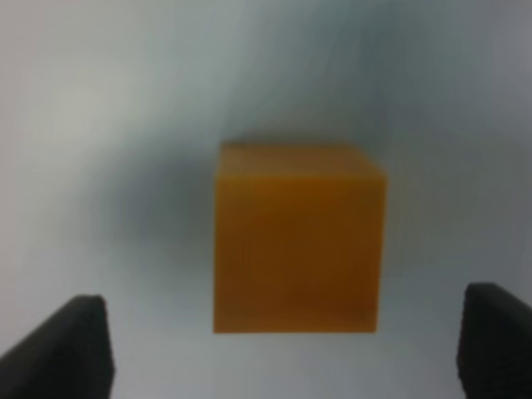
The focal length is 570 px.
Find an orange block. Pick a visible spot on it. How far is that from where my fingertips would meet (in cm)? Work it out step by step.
Where the fingertips would meet: at (272, 317), depth ≈ 12.0 cm
Orange block: at (301, 207), depth ≈ 13.0 cm
Forward = object depth − fingertip depth = 13.0 − 12.0 = 1.0 cm
Right of the fingertips ≈ 0.7 cm
Down from the fingertips ≈ -2.2 cm
Straight-line distance = √(forward² + right² + down²) = √(1.0² + 0.7² + (-2.2)²) = 2.5 cm
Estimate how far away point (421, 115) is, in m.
0.168
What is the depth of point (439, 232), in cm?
17.5
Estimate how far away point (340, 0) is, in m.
0.160
